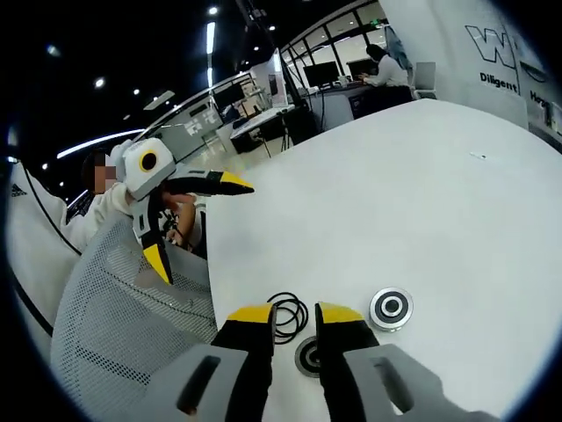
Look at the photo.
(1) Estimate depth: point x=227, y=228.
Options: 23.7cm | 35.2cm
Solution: 35.2cm
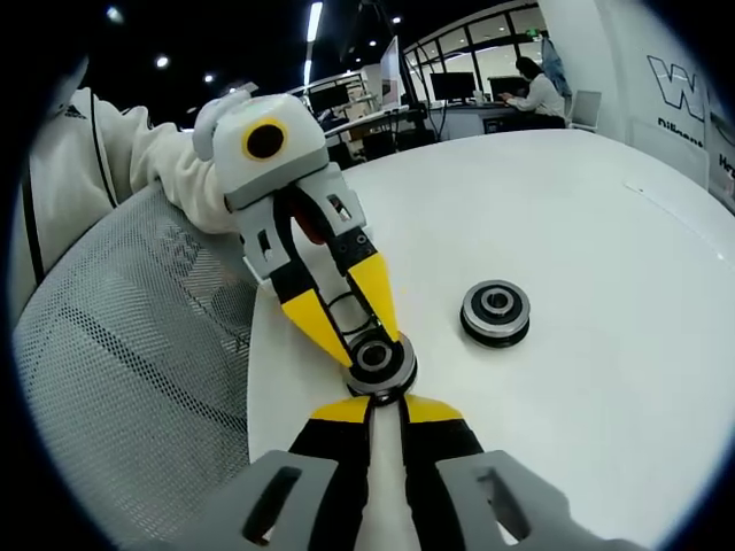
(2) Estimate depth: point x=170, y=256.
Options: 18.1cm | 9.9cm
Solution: 18.1cm
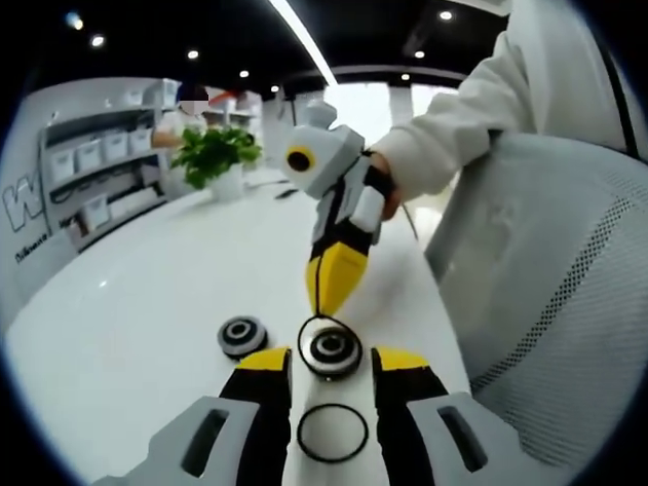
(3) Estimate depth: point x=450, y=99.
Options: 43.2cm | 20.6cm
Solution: 20.6cm
